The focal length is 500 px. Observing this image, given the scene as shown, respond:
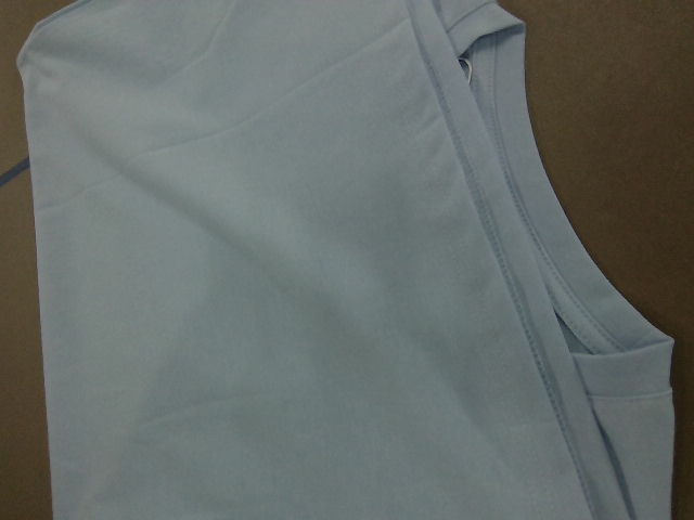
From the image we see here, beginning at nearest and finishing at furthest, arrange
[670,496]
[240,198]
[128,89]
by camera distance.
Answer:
[670,496]
[240,198]
[128,89]

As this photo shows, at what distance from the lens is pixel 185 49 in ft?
1.141

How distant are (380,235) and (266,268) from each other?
0.071 metres

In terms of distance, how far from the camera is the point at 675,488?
0.625 ft

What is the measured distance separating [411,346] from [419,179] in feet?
0.274

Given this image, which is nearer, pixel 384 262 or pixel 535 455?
pixel 535 455

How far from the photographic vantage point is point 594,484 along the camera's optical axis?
0.652ft

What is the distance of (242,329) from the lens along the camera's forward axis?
0.287 meters

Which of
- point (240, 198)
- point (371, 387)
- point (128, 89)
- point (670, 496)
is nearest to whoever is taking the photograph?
point (670, 496)

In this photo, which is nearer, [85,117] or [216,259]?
[216,259]

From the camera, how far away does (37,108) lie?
41.2 centimetres

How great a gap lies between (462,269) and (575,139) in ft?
0.254

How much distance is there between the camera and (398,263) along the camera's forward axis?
0.251 m

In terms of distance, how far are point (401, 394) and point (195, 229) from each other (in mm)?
165

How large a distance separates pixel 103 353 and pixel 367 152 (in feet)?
0.720

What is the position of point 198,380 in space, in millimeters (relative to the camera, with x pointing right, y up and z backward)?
(-88, -72, -294)

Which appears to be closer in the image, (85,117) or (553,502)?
(553,502)

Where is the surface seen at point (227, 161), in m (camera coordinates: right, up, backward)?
(-0.075, 0.060, -0.312)

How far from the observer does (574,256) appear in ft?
0.718

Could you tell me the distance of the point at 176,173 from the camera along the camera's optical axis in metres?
0.329

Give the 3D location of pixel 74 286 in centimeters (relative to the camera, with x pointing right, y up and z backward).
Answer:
(-19.4, -2.0, -35.6)

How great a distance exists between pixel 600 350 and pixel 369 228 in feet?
0.396

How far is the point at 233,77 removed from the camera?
322mm
